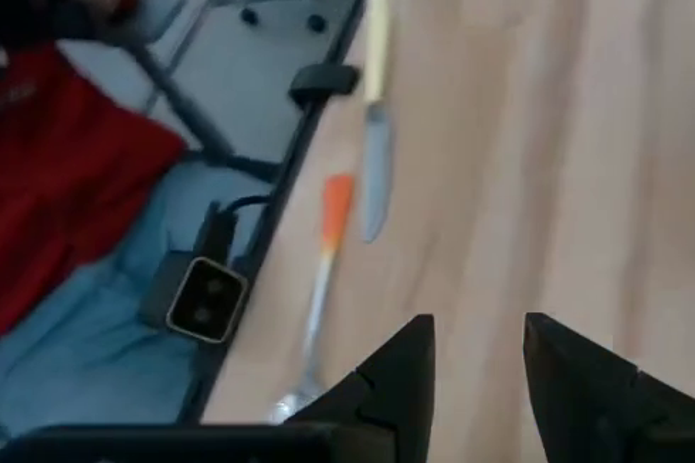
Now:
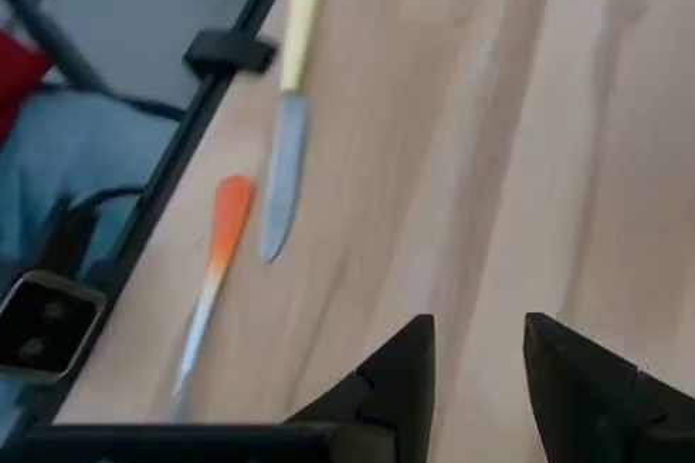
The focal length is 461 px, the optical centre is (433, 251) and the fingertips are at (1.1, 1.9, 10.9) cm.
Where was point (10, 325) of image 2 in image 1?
[188, 297]
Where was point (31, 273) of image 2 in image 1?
[198, 258]
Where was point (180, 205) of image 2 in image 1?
[296, 204]
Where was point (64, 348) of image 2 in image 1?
[222, 318]
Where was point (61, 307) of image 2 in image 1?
[219, 284]
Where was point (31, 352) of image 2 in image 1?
[201, 320]
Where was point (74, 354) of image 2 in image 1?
[228, 323]
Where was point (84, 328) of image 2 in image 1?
[234, 303]
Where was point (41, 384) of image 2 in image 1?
[212, 342]
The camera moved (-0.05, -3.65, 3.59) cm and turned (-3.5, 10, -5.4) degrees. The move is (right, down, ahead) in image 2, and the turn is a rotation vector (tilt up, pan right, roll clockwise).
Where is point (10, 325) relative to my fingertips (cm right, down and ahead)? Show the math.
Match in image 1: (188, 297)
Lens distortion: small
Without the rotation = (188, 297) rotated by (3.5, -10, 5.4) degrees = (72, 242)
Shift in y = 242 - 325 = -83 px
Pixels from centre = 242 - 251 = -9 px
Depth = (focal length * move down - pixels from centre * move ahead) / shift = (461 * (-3.65) - (-9) * 3.59) / (-83) = (-1682.65 - (-32.31)) / (-83) = -1650.34 / (-83) = 19.9 cm
Right of the camera ~ -18.5 cm
Down from the camera ~ 3.3 cm
From the fingertips = (right, down, depth) - fingertips = (-18.5, 3.3, 19.9) - (1.1, 1.9, 10.9) = (-19.6, 1.4, 9.0) cm
If I closed now, would that point be between the fingertips? no
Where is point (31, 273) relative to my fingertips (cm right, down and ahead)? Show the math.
Match in image 1: (198, 258)
Lens distortion: small
Without the rotation = (198, 258) rotated by (3.5, -10, 5.4) degrees = (87, 200)
Shift in y = 200 - 273 = -73 px
Pixels from centre = 200 - 251 = -51 px
Depth = (focal length * move down - pixels from centre * move ahead) / shift = (461 * (-3.65) - (-51) * 3.59) / (-73) = (-1682.65 - (-183.09)) / (-73) = -1499.56 / (-73) = 20.5 cm
Right of the camera ~ -18.1 cm
Down from the camera ~ 1.0 cm
From the fingertips = (right, down, depth) - fingertips = (-18.1, 1.0, 20.5) - (1.1, 1.9, 10.9) = (-19.2, -0.9, 9.6) cm
If I closed now, would that point be between the fingertips? no
